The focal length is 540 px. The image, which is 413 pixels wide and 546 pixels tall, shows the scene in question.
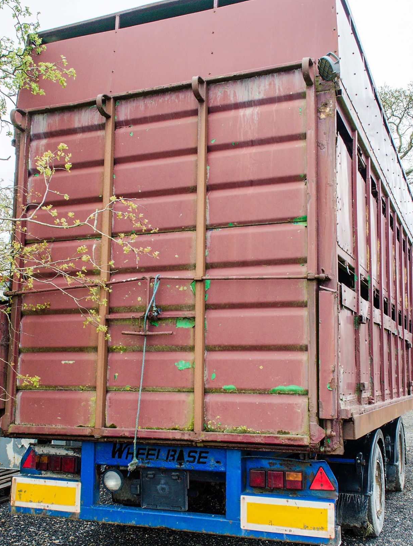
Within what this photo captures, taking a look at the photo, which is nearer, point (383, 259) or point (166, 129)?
point (166, 129)

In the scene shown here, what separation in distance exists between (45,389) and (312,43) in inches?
112

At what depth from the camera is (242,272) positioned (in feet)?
10.8

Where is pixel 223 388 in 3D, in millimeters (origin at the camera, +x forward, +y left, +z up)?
(3225, -103, -688)

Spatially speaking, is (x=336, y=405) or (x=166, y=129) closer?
(x=336, y=405)

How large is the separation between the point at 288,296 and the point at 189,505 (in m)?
1.70

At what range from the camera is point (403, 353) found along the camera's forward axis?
254 inches

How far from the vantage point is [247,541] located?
13.3 feet

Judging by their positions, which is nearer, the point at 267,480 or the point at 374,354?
the point at 267,480

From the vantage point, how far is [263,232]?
3.27m

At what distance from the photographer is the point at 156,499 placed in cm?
336

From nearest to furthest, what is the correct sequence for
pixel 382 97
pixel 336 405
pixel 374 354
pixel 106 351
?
pixel 336 405, pixel 106 351, pixel 374 354, pixel 382 97

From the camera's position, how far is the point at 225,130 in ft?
11.3

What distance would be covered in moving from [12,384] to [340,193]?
258 cm

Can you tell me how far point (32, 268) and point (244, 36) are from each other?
2081 mm

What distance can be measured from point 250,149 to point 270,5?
0.98m

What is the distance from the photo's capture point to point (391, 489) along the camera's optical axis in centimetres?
588

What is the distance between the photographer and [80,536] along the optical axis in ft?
13.9

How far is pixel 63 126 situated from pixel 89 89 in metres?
0.32

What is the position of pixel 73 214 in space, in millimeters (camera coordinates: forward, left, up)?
(3472, 854, 374)

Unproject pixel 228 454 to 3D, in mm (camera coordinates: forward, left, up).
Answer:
(3222, -131, -1084)

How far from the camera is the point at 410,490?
6.01 m

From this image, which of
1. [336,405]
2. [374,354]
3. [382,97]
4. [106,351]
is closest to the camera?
[336,405]
